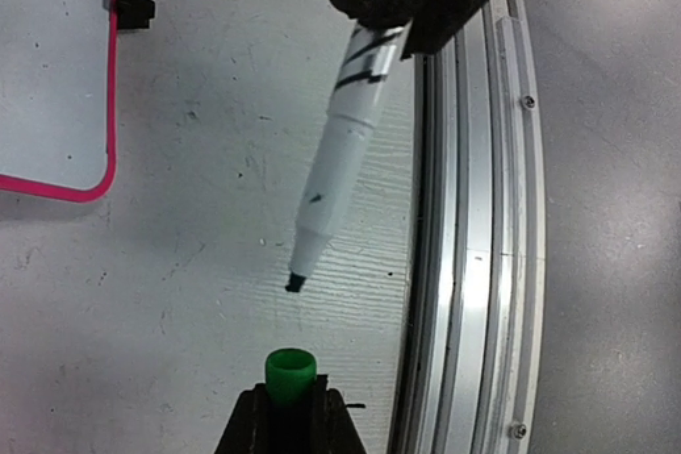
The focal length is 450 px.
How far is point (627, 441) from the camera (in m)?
0.256
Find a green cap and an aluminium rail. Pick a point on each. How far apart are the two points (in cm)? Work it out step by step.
Green cap: at (288, 370), depth ≈ 8.4 cm
Aluminium rail: at (463, 263), depth ≈ 27.1 cm
Offset across the image ≈ 11.2 cm
Depth offset = 27.1 - 8.4 = 18.7 cm
Distance = sqrt(offset across the image^2 + depth offset^2) = sqrt(11.2^2 + 18.7^2) = 21.8 cm
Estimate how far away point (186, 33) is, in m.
0.293
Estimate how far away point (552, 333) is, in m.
0.270
